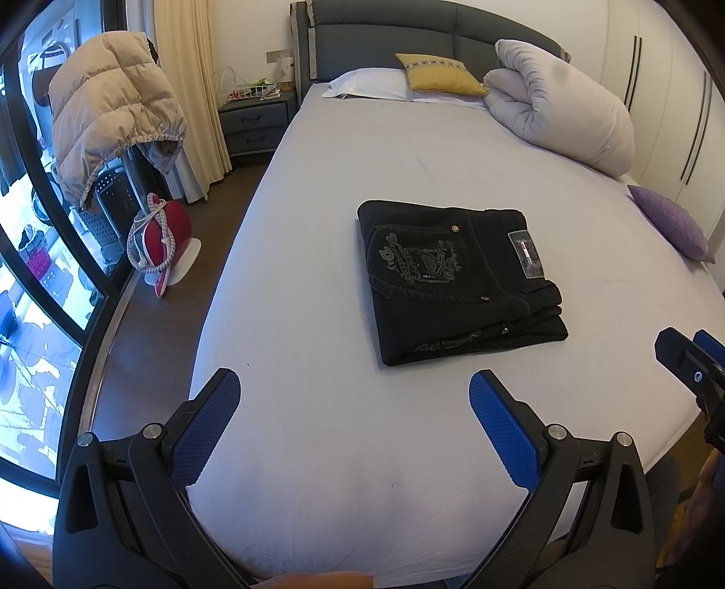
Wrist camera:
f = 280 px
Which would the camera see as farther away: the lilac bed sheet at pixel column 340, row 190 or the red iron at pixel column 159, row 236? red iron
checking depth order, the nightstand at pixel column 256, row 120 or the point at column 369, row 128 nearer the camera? point at column 369, row 128
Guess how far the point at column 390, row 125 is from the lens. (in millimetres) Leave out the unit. 715
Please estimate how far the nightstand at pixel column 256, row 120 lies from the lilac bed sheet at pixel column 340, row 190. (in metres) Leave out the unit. 1.449
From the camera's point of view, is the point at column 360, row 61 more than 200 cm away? Nope
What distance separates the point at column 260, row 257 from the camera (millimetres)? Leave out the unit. 349
